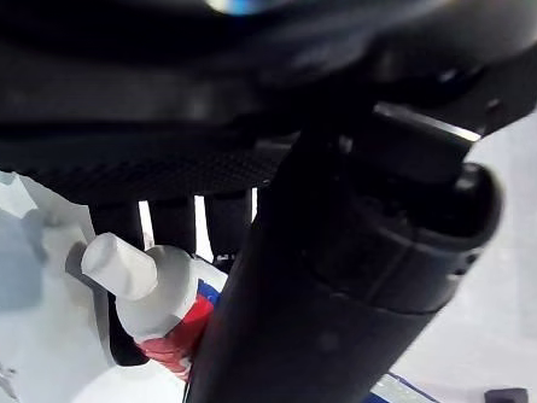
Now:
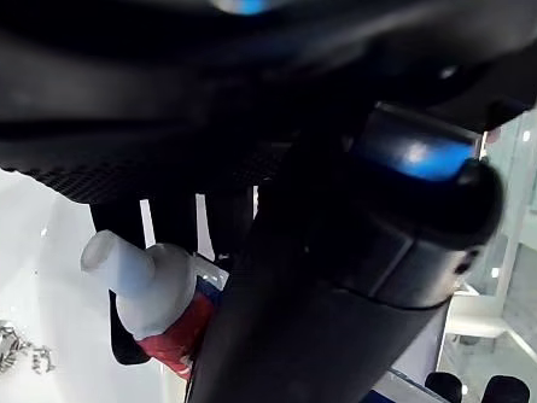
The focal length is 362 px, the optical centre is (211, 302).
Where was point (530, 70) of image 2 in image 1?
on the gripper
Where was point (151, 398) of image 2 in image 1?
hidden
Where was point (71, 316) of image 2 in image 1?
hidden
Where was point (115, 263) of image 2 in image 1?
moved
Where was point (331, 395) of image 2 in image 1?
on the gripper
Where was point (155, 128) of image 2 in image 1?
on the gripper
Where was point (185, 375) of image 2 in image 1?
on the gripper
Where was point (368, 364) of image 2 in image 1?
on the gripper
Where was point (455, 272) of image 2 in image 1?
on the gripper
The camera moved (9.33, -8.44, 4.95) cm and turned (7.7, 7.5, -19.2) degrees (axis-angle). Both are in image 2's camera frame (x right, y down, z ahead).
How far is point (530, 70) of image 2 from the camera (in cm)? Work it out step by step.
Match in image 1: it moves with the camera, so can't triangulate
Depth ≈ 4.7 cm
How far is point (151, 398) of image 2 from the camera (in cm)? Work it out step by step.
Match in image 1: hidden, so can't triangulate
Depth ≈ 44.8 cm
